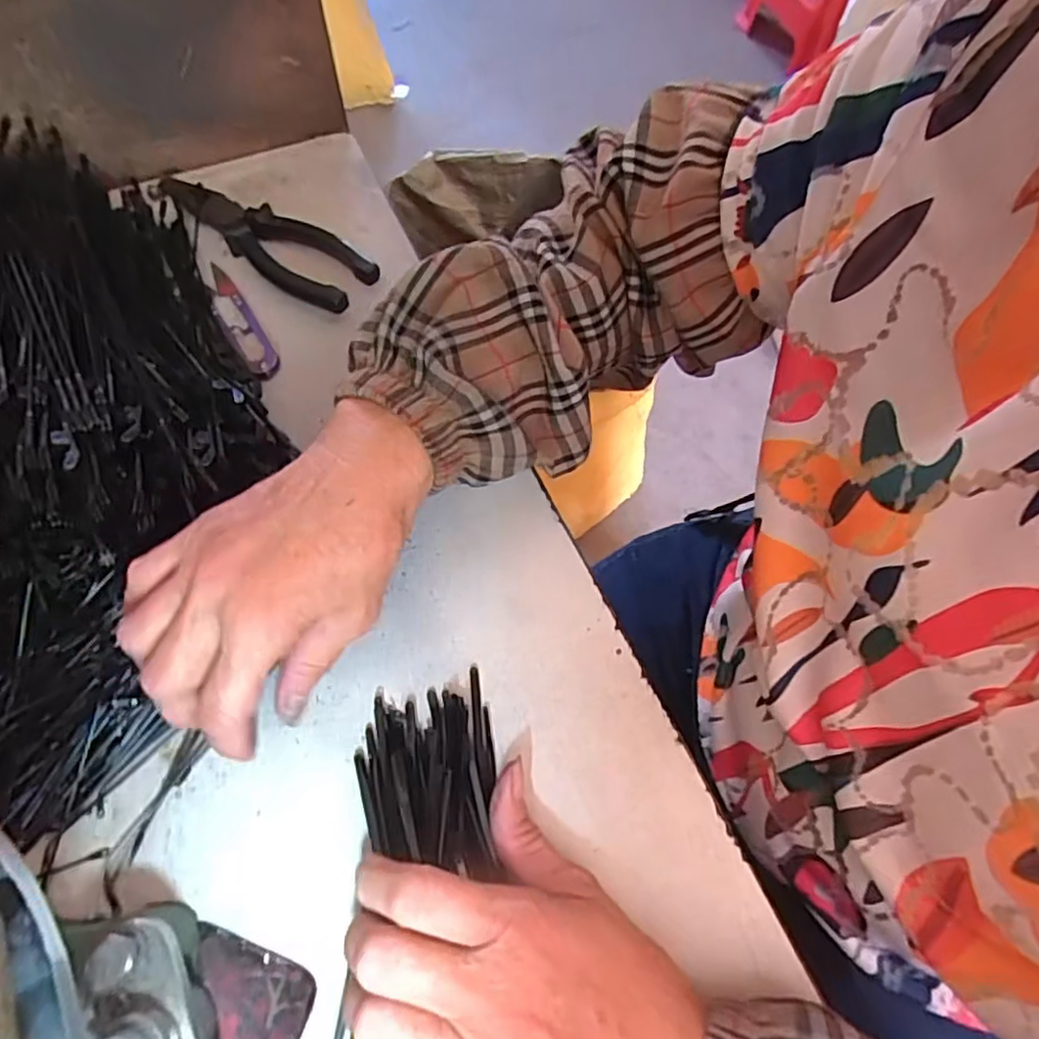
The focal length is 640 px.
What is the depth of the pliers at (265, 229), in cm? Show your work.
Edges: (158, 183), (347, 296)
Real size across the view ≈ 14.4 cm
Size in pixels = √((347 - 158)² + (296 - 183)²) = 220 px
Depth = focal length · real size / size in pixels = 640 · 14.4 / 220 = 41.9 cm
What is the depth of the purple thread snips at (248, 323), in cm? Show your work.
Edges: (210, 264), (276, 373)
Real size across the view ≈ 7.7 cm
Size in pixels = √((276 - 210)² + (373 - 264)²) = 127 px
Depth = focal length · real size / size in pixels = 640 · 7.7 / 127 = 38.8 cm
